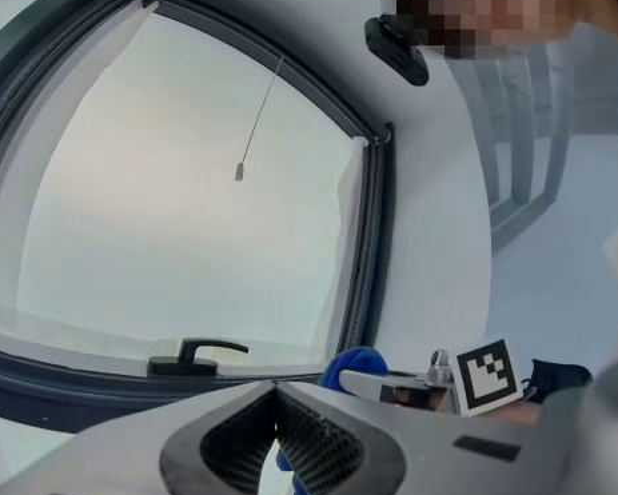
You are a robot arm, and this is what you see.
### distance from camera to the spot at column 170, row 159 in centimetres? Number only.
29.1

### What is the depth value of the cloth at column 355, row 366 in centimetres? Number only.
21.9

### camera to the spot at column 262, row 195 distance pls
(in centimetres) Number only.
41.5

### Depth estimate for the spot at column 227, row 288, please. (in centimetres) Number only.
34.7

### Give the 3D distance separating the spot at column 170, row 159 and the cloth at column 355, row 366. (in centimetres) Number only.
42.7

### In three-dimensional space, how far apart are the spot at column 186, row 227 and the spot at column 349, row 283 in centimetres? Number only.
42.1

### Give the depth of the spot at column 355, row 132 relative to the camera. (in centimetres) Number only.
62.6

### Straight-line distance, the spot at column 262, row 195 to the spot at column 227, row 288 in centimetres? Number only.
20.6

